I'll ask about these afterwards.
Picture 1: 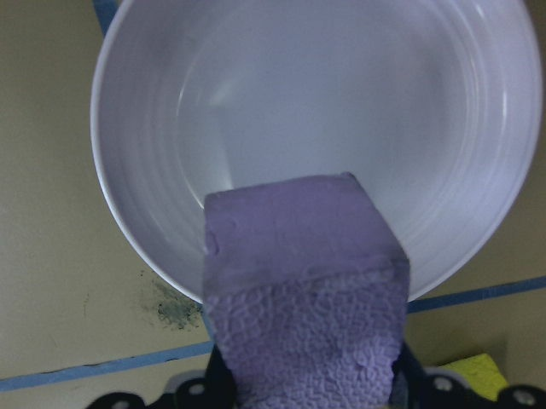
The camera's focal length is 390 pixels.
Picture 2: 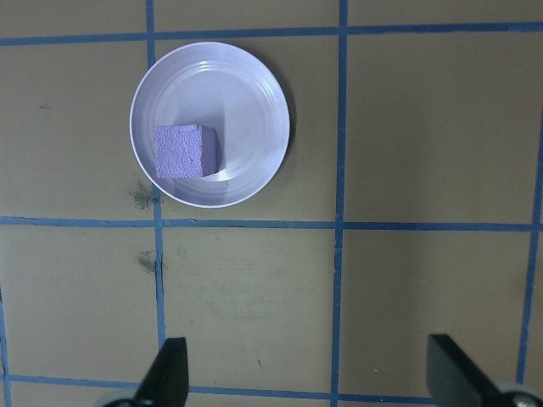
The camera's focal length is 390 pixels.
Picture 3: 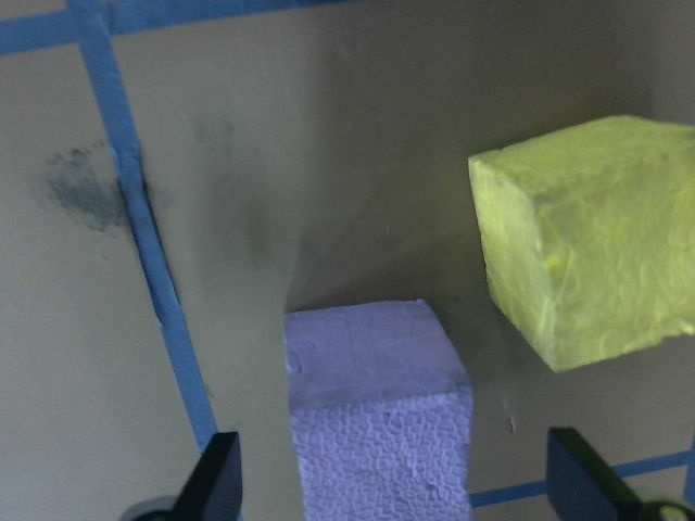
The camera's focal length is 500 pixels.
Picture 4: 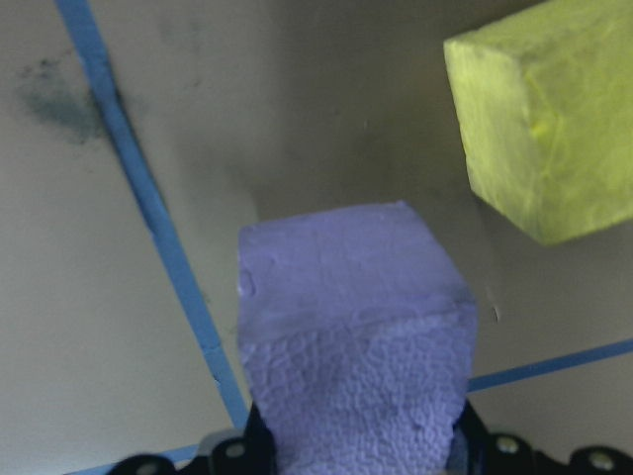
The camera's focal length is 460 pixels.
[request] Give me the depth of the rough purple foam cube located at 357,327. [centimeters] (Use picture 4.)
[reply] 11.2
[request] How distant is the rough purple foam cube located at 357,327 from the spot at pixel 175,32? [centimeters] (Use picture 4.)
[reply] 11.7
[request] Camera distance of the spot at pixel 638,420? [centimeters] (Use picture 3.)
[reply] 24.7
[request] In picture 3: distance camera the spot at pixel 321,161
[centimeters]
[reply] 18.4
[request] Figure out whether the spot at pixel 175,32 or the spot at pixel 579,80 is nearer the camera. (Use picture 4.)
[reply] spot at pixel 579,80
